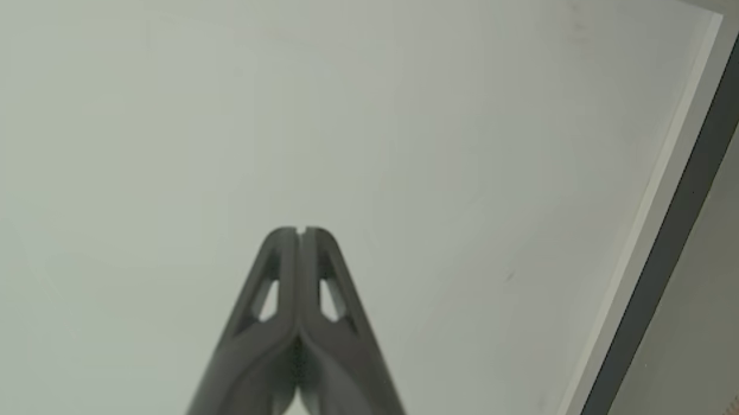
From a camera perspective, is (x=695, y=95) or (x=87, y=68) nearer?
(x=87, y=68)

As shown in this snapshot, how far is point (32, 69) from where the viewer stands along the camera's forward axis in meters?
0.510

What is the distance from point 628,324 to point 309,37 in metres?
0.514

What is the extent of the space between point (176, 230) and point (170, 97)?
0.479 ft

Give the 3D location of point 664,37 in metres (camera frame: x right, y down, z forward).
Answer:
(0.286, -0.166, 0.589)

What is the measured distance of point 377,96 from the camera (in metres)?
0.572

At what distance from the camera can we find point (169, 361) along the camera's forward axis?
0.676 meters

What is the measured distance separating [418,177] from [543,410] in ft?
1.288

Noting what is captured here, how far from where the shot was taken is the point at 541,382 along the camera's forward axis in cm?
76.6

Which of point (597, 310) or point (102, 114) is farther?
point (597, 310)

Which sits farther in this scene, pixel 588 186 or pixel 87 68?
pixel 588 186

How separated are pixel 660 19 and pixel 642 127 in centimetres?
10.9

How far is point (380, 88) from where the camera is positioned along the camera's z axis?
22.39 inches

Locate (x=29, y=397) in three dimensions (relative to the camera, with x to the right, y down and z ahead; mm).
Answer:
(-421, 237, 670)

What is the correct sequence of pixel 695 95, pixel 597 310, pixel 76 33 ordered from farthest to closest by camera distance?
pixel 597 310, pixel 695 95, pixel 76 33

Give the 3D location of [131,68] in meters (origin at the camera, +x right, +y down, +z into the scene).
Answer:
(-0.225, -0.132, 0.524)

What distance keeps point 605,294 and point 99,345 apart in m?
0.606

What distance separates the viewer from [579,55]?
58.4 centimetres

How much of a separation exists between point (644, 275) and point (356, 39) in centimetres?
43.6

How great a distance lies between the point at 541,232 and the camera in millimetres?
667

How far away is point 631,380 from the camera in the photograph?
2.579 feet

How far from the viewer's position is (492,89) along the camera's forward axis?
586 mm

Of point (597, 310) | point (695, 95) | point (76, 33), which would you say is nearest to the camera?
point (76, 33)
